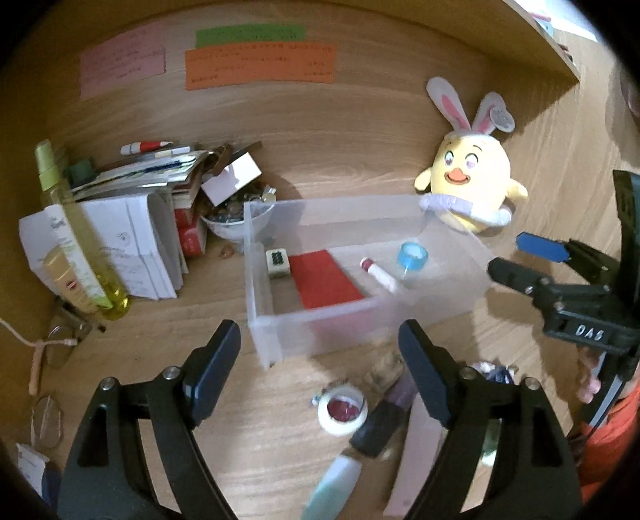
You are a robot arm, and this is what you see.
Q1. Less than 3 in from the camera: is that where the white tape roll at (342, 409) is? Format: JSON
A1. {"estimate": false}

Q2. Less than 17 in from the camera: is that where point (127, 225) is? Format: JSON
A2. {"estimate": true}

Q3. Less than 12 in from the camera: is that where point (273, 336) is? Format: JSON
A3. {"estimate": true}

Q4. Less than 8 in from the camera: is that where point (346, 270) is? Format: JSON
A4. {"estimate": false}

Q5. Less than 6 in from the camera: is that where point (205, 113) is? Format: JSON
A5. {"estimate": false}

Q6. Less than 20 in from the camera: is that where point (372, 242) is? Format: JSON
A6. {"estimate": true}

